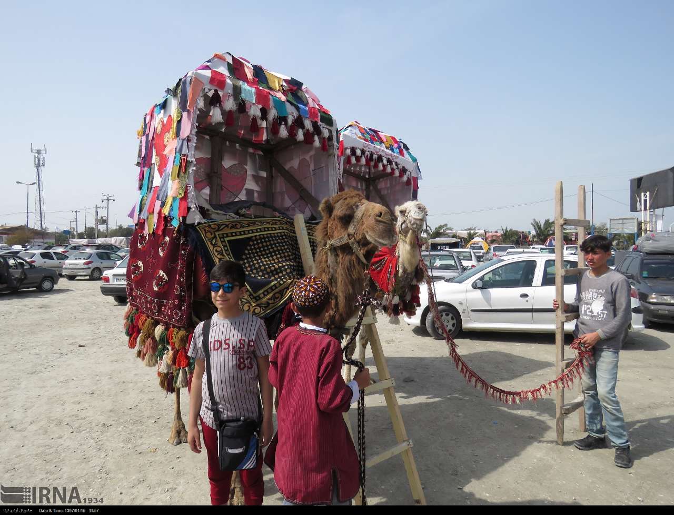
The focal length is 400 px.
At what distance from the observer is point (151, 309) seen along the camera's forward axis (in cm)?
405

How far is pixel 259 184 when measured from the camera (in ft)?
18.5

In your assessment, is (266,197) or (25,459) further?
(266,197)

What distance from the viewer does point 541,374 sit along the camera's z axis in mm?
6277

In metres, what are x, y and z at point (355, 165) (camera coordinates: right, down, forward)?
(0.29, -1.44, 6.33)

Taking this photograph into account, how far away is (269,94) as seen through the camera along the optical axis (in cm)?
366

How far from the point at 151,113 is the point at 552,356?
7316 millimetres

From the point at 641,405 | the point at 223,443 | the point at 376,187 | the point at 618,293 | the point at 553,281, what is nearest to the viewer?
the point at 223,443

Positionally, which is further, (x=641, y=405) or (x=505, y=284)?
(x=505, y=284)

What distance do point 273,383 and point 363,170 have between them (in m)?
4.90

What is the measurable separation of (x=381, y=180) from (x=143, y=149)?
375 centimetres

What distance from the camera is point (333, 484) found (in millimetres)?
2098

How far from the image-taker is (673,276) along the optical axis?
9.97 m

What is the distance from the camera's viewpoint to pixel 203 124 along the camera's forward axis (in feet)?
15.0

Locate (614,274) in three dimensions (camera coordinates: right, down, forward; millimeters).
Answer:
(2618, 159, 3799)

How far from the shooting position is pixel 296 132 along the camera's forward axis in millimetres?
4109

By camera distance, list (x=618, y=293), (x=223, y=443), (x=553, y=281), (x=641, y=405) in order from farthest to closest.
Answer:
(x=553, y=281) > (x=641, y=405) > (x=618, y=293) > (x=223, y=443)

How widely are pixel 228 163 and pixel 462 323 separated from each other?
6.00 metres

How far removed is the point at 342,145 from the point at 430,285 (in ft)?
7.82

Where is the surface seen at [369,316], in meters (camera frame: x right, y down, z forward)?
(0.26, 0.48, 3.22)

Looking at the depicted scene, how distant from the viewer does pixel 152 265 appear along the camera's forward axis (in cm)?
405

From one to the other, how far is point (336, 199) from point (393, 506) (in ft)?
8.00

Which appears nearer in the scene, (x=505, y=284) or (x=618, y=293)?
(x=618, y=293)
